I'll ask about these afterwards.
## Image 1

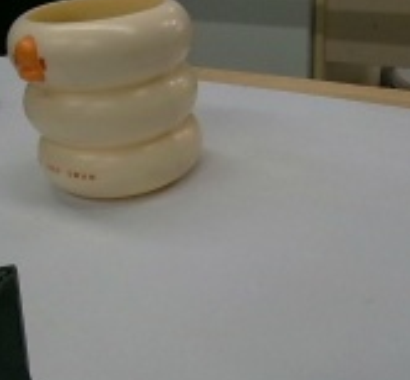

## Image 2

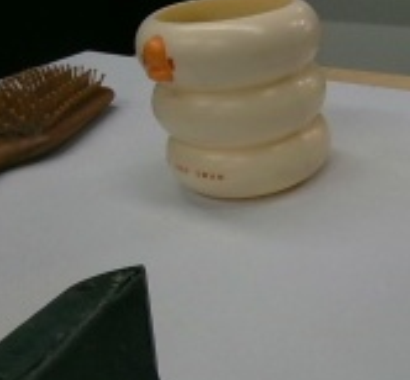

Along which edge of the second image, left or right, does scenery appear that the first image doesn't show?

left

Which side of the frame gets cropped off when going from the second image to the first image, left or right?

left

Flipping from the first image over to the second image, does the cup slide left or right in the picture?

right

